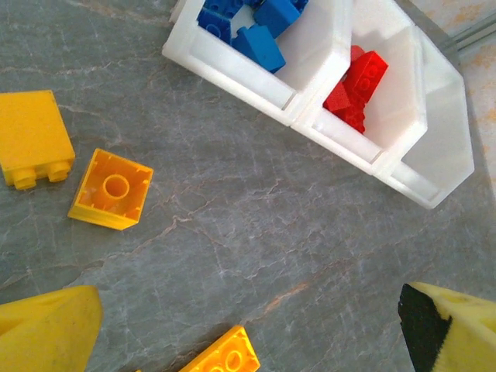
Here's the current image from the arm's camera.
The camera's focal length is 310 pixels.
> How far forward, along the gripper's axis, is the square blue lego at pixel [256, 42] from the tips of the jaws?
It's 8.4 inches.
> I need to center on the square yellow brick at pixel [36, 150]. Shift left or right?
Left, as far as I can tell.
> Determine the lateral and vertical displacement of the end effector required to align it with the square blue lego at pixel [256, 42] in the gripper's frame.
It's 0.2 inches right and 2.8 inches up in the gripper's frame.
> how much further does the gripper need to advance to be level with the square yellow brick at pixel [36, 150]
That'd be 2.9 inches.
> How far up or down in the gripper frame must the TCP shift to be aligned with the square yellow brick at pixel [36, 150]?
Shift 0.9 inches up.
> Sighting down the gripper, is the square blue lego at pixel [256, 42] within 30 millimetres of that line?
No.
